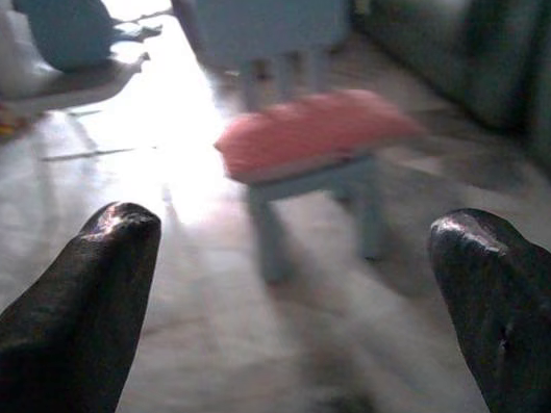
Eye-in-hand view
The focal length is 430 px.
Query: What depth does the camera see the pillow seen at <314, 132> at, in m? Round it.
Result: 0.89m.
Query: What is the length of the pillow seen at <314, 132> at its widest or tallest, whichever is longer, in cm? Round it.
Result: 39cm.
